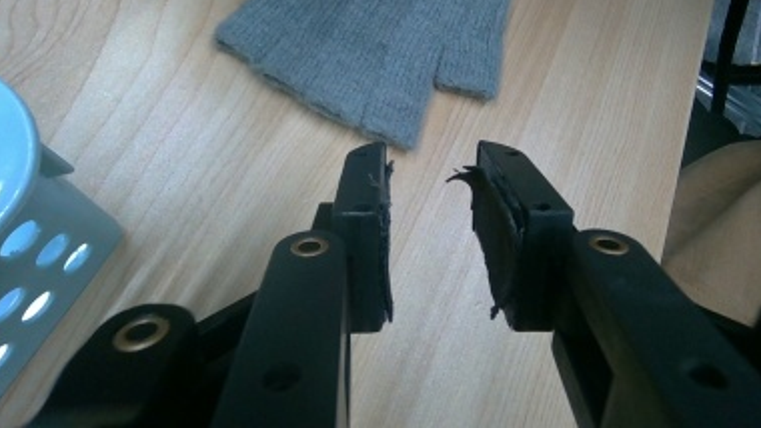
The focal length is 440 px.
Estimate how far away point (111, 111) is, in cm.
15.9
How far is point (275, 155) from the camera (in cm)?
16.9
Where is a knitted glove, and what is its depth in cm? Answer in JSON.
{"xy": [391, 33], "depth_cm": 19.8}
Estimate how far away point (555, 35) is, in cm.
22.4
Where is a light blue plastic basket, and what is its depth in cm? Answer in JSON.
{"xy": [51, 237], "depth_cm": 10.7}
